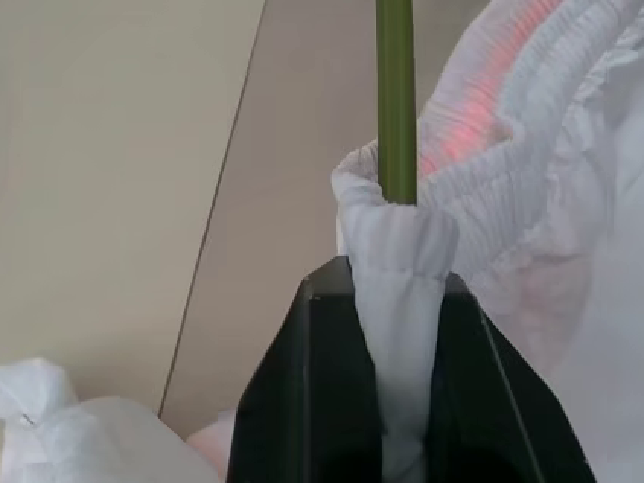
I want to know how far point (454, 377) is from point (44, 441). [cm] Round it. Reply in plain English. Measured in 3D, the distance from point (454, 377) to point (44, 441) is 18 cm.
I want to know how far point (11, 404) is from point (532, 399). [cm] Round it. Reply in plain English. Measured in 3D, the distance from point (11, 404) to point (532, 399) is 22 cm.
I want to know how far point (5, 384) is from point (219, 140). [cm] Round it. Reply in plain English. Measured in 3D, the distance from point (5, 384) to point (219, 140) is 16 cm.
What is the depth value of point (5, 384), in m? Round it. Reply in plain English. Measured from the camera, point (5, 384) is 0.22 m away.
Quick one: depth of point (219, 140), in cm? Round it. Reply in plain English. Point (219, 140) appears at a camera distance of 33 cm.
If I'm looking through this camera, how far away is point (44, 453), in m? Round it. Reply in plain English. Point (44, 453) has a depth from the camera of 0.20 m.
